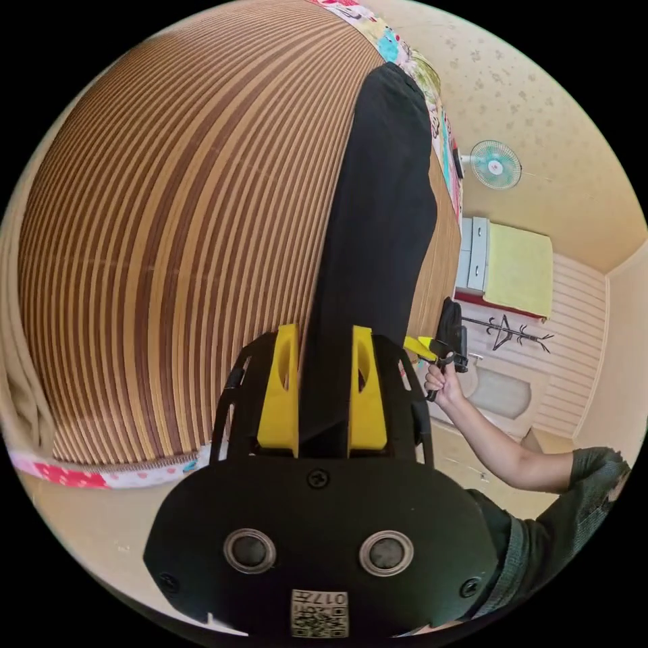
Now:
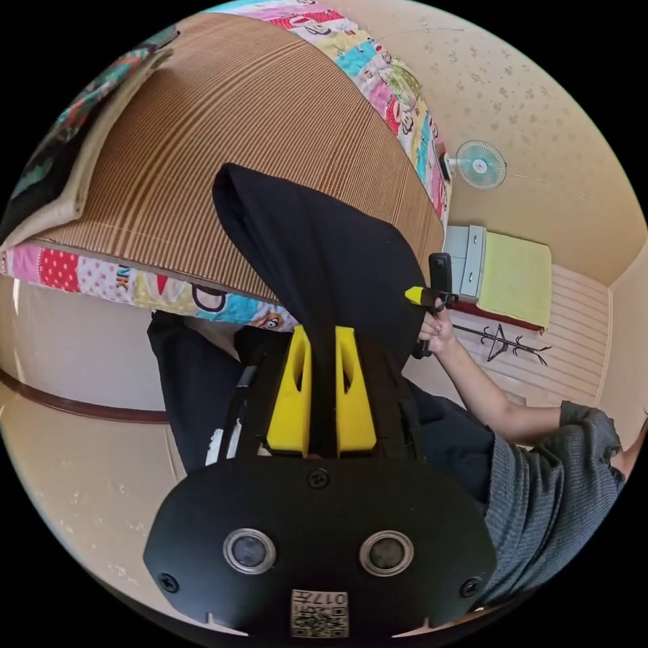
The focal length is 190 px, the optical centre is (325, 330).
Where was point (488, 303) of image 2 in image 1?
[493, 295]
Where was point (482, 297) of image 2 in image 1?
[488, 290]
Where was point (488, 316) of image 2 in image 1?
[493, 307]
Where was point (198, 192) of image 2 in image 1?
[266, 297]
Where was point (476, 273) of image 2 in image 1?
[482, 267]
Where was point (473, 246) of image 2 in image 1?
[478, 238]
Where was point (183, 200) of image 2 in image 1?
[242, 323]
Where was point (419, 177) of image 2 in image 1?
[448, 186]
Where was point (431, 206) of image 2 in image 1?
[455, 214]
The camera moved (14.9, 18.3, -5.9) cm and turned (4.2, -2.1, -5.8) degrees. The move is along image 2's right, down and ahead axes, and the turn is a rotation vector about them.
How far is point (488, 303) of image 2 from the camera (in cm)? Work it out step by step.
Match in image 1: (493, 295)
Lens distortion: too large to triangulate
Estimated depth ≈ 133.5 cm
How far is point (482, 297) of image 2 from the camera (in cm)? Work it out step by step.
Match in image 1: (488, 290)
Lens distortion: too large to triangulate
Estimated depth ≈ 136.6 cm
